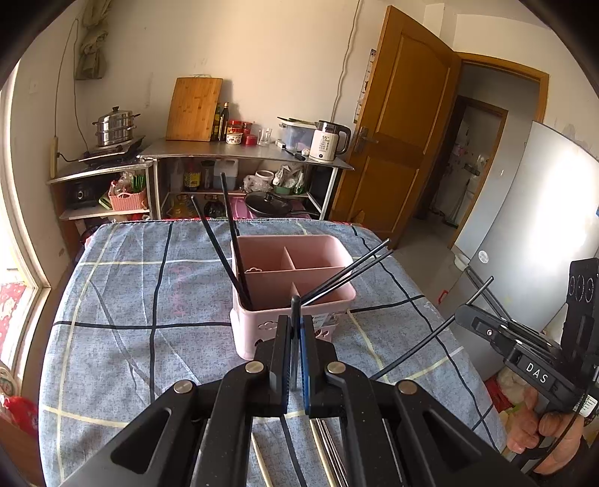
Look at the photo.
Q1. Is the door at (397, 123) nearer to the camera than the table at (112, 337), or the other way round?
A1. the table

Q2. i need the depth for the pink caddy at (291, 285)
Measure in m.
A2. about 0.292 m

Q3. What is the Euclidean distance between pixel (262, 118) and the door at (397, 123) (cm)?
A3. about 91.4 cm

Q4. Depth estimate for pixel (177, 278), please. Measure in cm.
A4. about 37.6 cm

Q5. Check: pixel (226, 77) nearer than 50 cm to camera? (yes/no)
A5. no

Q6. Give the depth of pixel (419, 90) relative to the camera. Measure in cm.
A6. about 108.1 cm

